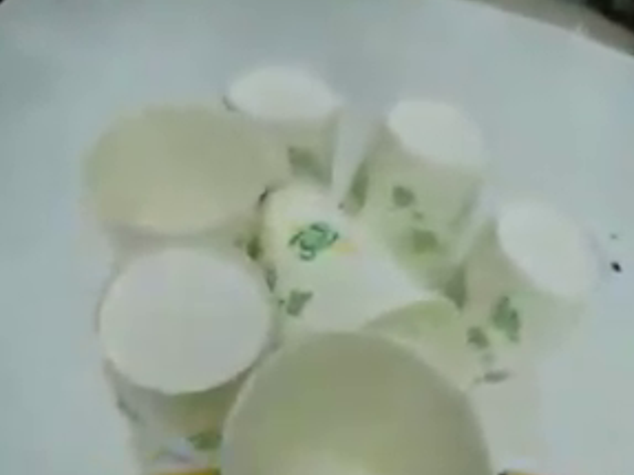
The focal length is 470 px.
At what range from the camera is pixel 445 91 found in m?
0.417

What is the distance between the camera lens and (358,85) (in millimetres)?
394

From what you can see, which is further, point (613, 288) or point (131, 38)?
point (131, 38)

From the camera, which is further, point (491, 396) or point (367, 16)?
point (367, 16)

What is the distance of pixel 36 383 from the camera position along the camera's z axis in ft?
0.606

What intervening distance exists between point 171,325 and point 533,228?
0.474ft

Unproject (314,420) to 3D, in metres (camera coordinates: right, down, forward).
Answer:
(-0.001, 0.041, 0.099)

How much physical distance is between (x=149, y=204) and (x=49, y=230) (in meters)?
0.126

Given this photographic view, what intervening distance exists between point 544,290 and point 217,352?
0.124 m

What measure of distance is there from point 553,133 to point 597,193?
0.083 meters

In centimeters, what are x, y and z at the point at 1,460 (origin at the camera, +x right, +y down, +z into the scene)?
(-14.4, 9.5, 15.7)

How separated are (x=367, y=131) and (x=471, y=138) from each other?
13.7 centimetres

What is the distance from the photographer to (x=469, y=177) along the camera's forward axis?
20.7 centimetres

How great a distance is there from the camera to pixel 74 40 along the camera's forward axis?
15.21 inches

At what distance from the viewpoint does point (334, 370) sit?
109mm

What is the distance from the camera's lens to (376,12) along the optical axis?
0.527 metres

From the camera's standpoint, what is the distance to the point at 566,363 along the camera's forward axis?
0.239 metres

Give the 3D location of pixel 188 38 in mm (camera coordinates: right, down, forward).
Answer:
(-124, -190, 409)

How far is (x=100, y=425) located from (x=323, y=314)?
113mm

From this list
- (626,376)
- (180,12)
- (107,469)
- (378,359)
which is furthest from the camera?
(180,12)

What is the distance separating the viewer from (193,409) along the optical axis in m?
0.127

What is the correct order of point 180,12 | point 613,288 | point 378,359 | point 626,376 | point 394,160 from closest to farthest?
point 378,359, point 394,160, point 626,376, point 613,288, point 180,12

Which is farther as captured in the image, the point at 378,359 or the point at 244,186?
the point at 244,186
